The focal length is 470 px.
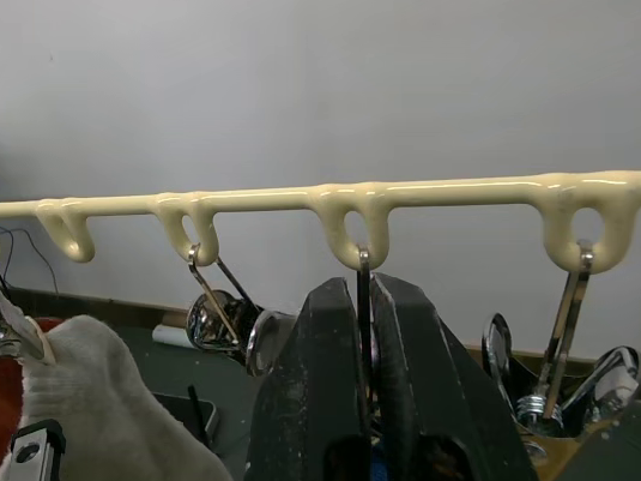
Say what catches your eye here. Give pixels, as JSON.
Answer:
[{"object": "hanger bar", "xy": [437, 192]}]

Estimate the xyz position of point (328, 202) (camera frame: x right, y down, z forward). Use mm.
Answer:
(2, -10, 120)

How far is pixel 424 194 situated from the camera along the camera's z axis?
118mm

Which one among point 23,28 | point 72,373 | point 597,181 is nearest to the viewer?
point 597,181

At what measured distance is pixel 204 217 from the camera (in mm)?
137

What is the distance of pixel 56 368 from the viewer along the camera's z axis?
0.20 m

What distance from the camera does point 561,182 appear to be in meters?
0.11

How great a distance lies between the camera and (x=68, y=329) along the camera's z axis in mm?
208

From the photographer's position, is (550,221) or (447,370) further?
(550,221)

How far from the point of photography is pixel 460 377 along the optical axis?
0.221ft

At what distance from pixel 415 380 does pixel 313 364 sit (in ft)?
0.05

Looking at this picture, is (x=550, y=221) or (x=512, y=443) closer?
(x=512, y=443)

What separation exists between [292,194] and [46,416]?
0.15 metres

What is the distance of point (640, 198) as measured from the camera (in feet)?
0.34

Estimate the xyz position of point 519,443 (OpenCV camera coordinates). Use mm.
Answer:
(26, 27, 62)

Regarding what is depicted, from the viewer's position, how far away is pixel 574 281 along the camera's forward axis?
0.13m

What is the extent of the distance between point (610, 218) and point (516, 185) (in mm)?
23
